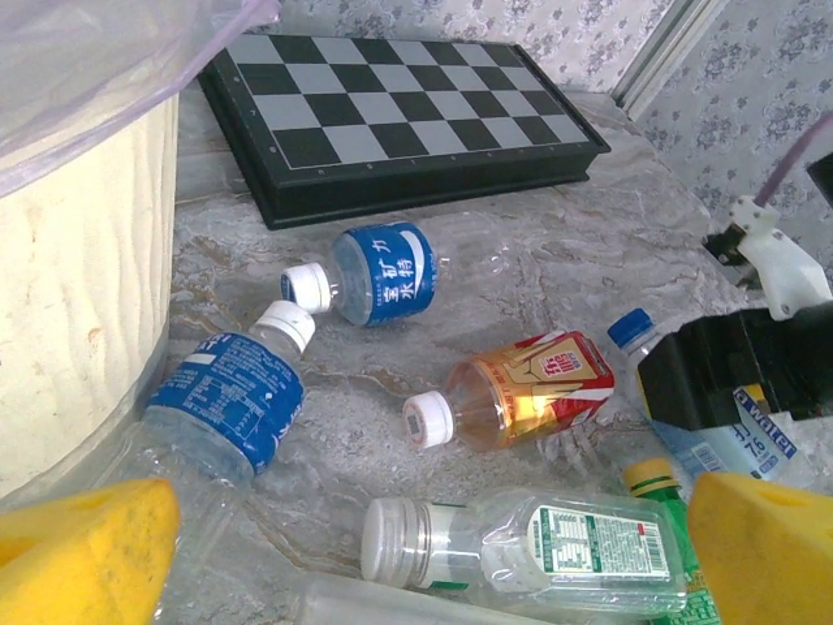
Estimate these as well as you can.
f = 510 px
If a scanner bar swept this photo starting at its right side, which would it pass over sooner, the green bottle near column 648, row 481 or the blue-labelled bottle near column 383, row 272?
the green bottle
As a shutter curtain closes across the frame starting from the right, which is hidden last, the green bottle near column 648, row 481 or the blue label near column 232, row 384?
the blue label
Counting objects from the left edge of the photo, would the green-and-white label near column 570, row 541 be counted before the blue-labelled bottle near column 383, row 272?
no
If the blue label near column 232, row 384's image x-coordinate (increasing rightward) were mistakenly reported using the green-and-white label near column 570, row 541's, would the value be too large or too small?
too large
